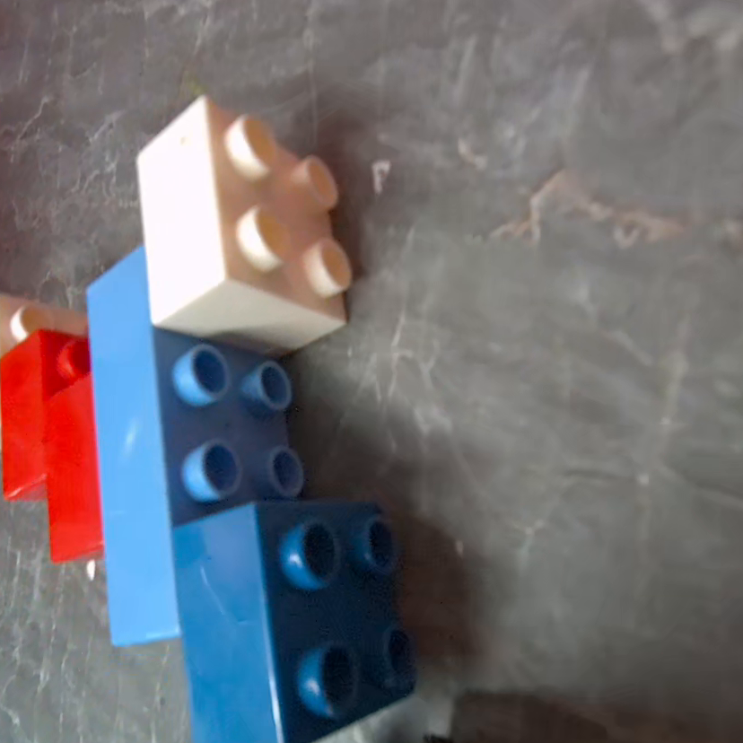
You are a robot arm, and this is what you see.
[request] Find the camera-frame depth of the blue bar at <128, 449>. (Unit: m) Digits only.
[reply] 0.105
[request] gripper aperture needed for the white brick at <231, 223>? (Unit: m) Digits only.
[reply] 0.035
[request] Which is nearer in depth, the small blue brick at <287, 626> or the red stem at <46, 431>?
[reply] small blue brick
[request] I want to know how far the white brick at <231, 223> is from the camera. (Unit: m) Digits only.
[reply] 0.098
